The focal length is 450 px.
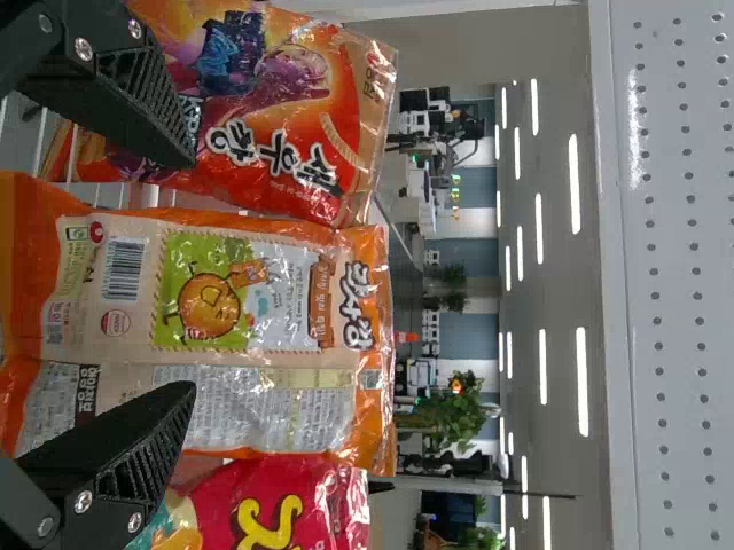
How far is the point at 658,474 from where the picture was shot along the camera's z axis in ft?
0.91

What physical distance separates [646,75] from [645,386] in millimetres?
210

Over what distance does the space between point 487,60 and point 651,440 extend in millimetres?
351

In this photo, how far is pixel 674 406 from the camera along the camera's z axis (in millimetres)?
280

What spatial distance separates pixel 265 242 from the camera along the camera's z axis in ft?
0.91

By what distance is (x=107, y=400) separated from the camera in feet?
0.75

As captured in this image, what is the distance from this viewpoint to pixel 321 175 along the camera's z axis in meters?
0.33

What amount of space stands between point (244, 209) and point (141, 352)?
13.1cm

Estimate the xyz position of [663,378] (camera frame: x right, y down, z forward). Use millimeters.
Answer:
(184, 67, 283)

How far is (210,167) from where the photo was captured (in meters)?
0.31

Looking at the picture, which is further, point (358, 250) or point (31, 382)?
point (358, 250)

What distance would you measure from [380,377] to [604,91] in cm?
24.9

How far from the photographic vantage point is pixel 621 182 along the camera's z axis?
30.1 cm

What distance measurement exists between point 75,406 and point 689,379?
35.4cm

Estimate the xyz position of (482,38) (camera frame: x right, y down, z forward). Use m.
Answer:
(0.096, -0.204, 0.390)

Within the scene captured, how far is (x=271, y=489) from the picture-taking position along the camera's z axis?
281 millimetres

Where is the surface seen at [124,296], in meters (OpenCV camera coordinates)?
(-0.131, 0.013, 0.238)

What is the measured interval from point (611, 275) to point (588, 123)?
0.366 feet

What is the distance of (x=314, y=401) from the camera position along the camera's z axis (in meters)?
0.27
